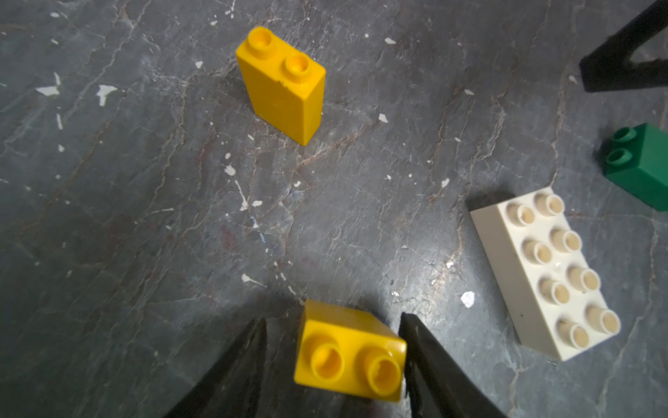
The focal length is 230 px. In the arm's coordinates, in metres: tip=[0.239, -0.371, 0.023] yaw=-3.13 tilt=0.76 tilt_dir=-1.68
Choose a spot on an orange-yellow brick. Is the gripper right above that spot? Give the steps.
Orange-yellow brick: at (351, 353)
Spot straight below the gripper: (333, 332)
Error right in the picture: about 0.002 m
Error up in the picture: about 0.001 m
Picture right, in the arm's axes = (cos(yaw), sin(yaw)) = (cos(-3.13), sin(-3.13)) = (-1.000, -0.012)
Picture up, in the arm's axes = (-sin(yaw), cos(yaw)) = (0.012, -1.000)
Move = error right * picture right + error up * picture up = 0.002 * (-1.000, -0.012) + 0.001 * (0.012, -1.000) = (-0.002, -0.001) m
Goal = tip + move = (0.239, -0.371) + (-0.002, -0.001) = (0.237, -0.372) m
Distance to move = sqrt((-0.002)^2 + (-0.001)^2) = 0.002 m
Lined up (within 0.02 m)? 0.002 < 0.02, so yes
